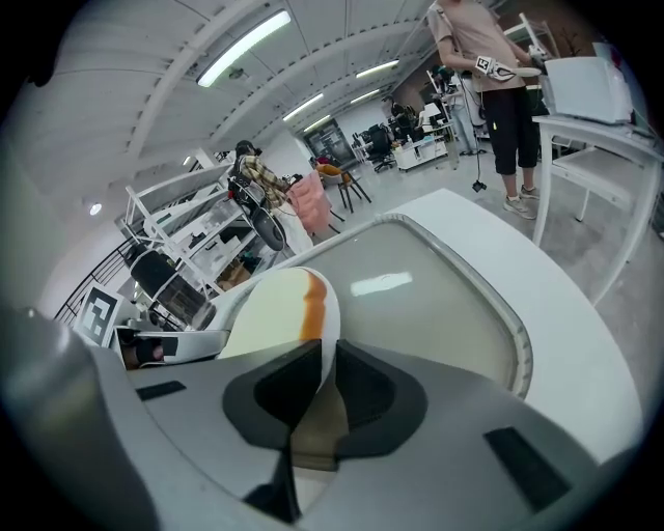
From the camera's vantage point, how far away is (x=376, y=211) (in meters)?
2.106

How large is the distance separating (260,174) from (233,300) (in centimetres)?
139.2

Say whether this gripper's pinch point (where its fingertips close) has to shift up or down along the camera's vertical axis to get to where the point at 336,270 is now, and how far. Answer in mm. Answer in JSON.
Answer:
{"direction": "up", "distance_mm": 42}

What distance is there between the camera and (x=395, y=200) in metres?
2.040

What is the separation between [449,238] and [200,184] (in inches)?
126.25

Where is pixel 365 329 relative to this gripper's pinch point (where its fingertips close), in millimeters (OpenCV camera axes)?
(36, 3, 17)

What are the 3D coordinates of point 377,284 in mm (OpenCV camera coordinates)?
(46, 23, 153)

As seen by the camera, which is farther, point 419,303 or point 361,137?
point 361,137

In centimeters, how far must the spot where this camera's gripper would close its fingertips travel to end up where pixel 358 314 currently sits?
4.6

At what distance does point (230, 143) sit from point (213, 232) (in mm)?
3329

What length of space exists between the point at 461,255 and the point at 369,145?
526.1cm

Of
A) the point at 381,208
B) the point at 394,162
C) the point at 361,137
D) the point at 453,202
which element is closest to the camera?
the point at 453,202

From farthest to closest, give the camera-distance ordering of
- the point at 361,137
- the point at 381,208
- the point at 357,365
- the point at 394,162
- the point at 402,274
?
the point at 361,137 → the point at 394,162 → the point at 381,208 → the point at 402,274 → the point at 357,365

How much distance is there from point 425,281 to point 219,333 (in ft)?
0.702

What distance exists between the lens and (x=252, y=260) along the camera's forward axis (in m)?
2.437

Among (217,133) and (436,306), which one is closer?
(436,306)

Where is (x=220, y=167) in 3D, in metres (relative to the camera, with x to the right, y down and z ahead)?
(-1.837, -1.576, 2.061)

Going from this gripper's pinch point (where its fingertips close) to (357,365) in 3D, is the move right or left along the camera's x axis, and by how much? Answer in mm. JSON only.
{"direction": "right", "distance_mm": 22}

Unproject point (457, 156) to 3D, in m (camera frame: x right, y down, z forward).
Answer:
(2.308, -1.940, 2.076)

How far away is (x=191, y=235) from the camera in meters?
1.657

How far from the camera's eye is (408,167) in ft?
8.579

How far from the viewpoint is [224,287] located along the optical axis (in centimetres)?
168.3

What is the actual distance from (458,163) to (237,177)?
3147 mm

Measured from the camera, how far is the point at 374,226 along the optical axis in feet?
0.783

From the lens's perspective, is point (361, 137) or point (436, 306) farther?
point (361, 137)

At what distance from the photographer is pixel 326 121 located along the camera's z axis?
13.726 ft

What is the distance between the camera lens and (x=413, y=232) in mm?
179
